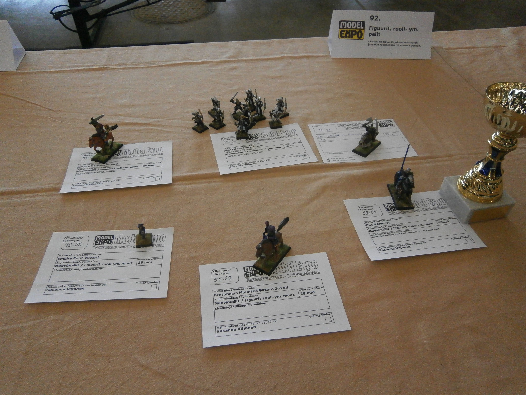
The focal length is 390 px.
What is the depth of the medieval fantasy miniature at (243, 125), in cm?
62.3
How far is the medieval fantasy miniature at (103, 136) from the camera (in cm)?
57.5
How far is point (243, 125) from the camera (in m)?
0.61
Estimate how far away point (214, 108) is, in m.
0.67
